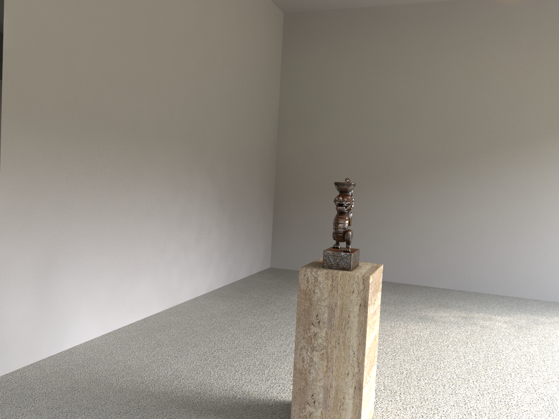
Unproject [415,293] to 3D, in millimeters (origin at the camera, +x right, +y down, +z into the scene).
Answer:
(1347, 880, 4808)

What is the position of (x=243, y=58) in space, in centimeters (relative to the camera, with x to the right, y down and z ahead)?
(-36, -143, 474)

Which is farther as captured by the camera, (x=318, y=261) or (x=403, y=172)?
(x=403, y=172)

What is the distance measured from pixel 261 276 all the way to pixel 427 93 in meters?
2.64

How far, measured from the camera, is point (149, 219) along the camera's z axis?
3.49 meters

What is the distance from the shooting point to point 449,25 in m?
5.02

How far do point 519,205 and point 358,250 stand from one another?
11.3ft

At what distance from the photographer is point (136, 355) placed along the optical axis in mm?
2782

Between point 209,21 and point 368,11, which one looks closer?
point 209,21

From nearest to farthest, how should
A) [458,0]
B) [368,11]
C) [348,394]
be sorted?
[348,394]
[458,0]
[368,11]

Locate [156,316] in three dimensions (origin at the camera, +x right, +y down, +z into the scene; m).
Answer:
(-0.90, 0.82, 3.56)

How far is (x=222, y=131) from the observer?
4.45m

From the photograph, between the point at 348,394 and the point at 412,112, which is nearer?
the point at 348,394

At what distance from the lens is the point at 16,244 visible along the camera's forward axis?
2.45 m

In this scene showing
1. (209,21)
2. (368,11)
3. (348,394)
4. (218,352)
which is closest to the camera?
(348,394)

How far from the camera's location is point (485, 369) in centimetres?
286

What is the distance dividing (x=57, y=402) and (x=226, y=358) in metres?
0.93

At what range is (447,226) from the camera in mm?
5089

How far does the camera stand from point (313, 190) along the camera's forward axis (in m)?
5.59

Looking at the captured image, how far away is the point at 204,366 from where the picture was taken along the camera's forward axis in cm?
267

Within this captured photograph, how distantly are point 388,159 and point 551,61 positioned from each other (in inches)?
71.2

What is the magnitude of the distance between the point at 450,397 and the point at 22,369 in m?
2.20

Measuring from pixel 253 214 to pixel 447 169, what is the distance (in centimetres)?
210
